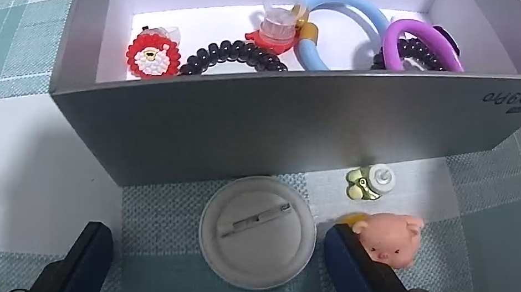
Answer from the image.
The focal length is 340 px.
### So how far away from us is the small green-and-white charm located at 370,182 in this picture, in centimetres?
11.7 centimetres

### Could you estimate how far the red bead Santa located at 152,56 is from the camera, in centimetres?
13.7 centimetres

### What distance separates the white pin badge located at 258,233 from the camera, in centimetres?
11.7 centimetres

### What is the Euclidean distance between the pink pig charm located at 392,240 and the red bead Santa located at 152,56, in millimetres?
114 millimetres

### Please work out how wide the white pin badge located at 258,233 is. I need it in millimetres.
42 millimetres

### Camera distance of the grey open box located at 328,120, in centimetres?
9.1 centimetres

